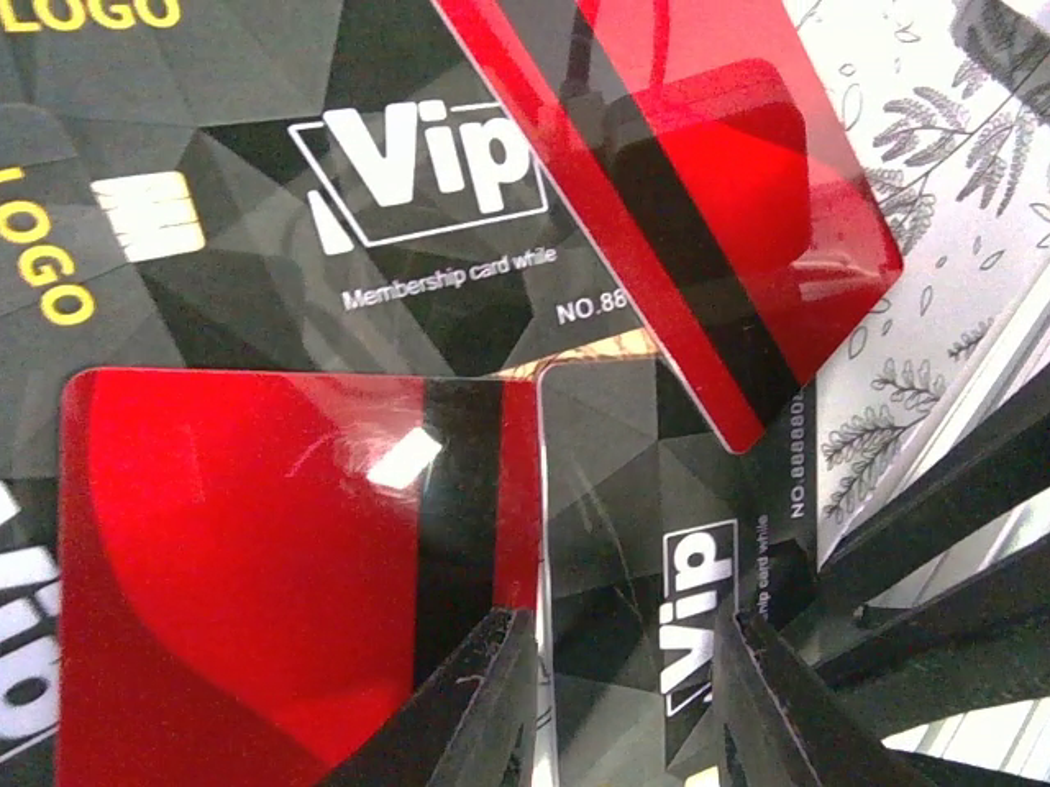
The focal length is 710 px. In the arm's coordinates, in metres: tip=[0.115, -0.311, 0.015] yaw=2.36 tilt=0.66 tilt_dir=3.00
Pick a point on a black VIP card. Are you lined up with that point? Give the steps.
Black VIP card: at (680, 536)
Spot straight below the gripper: (595, 627)
Error right in the picture ≈ 0.016 m
Error up in the picture ≈ 0.011 m
Picture right, in the arm's axes = (cos(yaw), sin(yaw)) = (cos(2.36), sin(2.36)) = (-0.710, 0.704)
Picture up, in the arm's axes = (-sin(yaw), cos(yaw)) = (-0.704, -0.710)
Move = error right × picture right + error up × picture up = 0.016 × (-0.710, 0.704) + 0.011 × (-0.704, -0.710) = (-0.019, 0.003) m
New position = tip + move = (0.115, -0.311) + (-0.019, 0.003) = (0.096, -0.308) m
Distance to move = √((-0.019)² + 0.003²) = 0.019 m
Lined up (within 0.02 m)? 0.019 < 0.02, so yes
